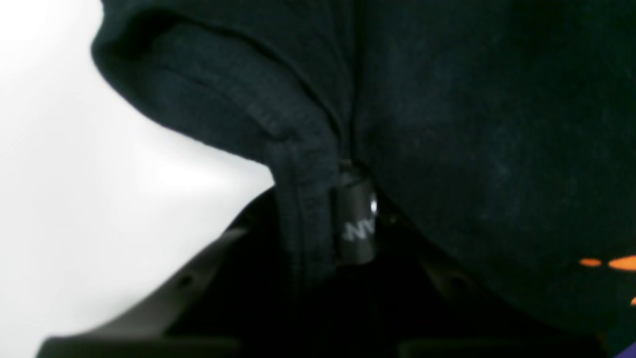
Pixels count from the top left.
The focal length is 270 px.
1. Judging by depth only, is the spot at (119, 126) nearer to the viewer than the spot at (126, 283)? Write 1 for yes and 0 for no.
1
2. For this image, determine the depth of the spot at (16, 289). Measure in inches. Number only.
7
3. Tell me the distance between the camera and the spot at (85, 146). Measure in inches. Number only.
6
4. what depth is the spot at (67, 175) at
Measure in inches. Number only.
6
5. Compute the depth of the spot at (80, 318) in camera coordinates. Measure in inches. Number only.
7
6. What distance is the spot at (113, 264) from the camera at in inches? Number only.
7
